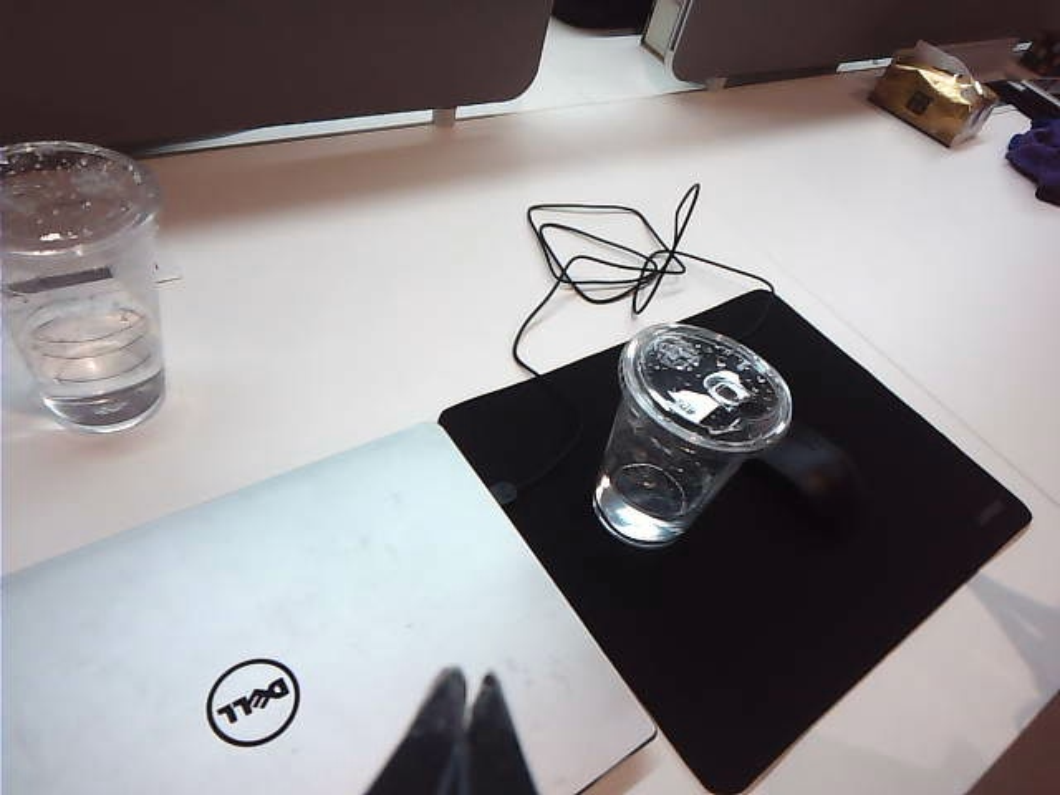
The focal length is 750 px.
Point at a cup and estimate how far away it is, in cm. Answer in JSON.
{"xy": [704, 404], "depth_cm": 39.3}
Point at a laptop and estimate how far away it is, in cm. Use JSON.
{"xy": [252, 641], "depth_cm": 36.9}
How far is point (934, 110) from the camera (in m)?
1.013
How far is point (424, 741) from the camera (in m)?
0.083
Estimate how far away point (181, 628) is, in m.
0.365
